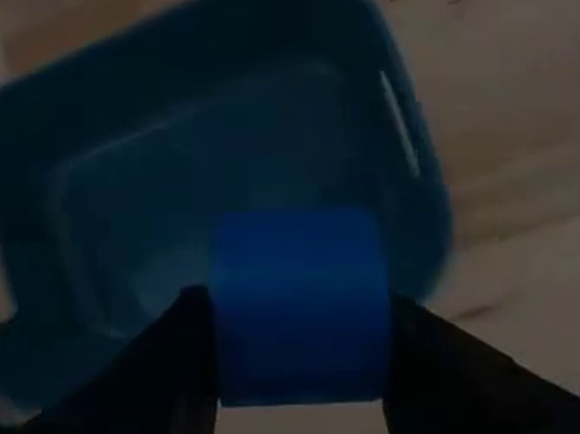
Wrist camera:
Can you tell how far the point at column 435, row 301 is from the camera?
Close to 0.209m.
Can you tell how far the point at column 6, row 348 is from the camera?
Close to 0.183m.
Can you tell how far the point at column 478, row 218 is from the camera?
Close to 0.206m.
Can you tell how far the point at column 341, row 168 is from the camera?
Close to 0.210m.
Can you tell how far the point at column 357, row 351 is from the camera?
Close to 0.093m.
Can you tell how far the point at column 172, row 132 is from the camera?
Close to 0.218m.
